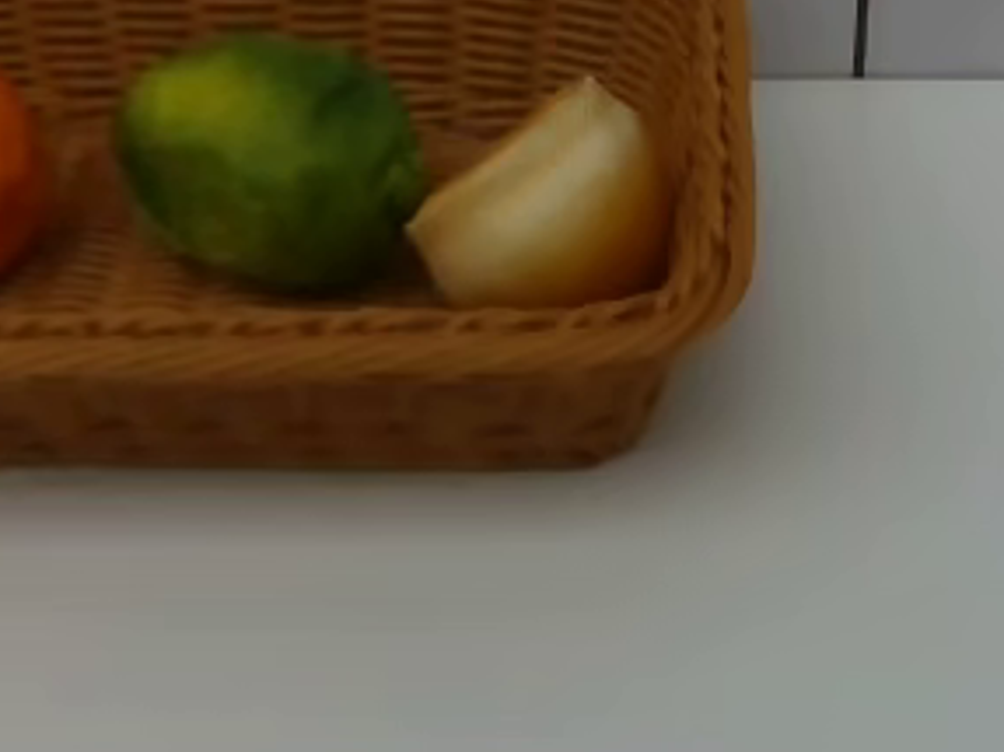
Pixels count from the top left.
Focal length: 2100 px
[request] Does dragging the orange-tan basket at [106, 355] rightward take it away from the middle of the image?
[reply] no
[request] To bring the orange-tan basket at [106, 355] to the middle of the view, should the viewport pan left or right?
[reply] left
